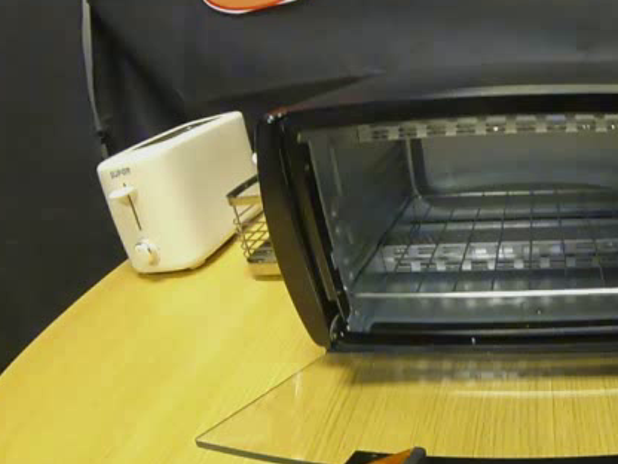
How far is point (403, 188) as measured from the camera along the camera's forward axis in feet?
1.389

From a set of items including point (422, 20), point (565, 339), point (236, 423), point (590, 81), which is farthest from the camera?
point (422, 20)

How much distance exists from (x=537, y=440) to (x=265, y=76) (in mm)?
662

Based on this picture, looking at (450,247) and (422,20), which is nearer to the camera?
(450,247)

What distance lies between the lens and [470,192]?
433mm

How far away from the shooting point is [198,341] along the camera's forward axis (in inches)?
16.03

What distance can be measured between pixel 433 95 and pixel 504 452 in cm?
21.0

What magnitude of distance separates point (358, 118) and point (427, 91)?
3.7 centimetres

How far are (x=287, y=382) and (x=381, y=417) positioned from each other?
0.082m

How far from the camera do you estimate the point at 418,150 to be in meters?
0.444

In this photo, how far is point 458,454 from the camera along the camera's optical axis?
8.68 inches

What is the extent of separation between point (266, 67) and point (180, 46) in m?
0.196

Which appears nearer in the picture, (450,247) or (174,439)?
(174,439)

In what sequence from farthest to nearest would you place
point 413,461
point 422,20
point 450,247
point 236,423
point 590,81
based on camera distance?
point 422,20 > point 450,247 > point 236,423 > point 590,81 > point 413,461

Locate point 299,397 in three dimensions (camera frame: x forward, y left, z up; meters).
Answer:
(0.305, 0.014, -0.122)

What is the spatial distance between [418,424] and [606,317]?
0.448ft

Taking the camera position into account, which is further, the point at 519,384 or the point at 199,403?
the point at 199,403

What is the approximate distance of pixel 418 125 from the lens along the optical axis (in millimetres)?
223

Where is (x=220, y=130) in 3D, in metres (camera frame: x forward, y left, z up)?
(0.589, 0.122, 0.140)

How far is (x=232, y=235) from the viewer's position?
60.4 centimetres

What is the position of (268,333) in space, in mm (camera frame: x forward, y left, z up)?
(387, 38, -91)

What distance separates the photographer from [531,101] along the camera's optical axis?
0.193m

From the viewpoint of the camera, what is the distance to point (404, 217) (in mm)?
408
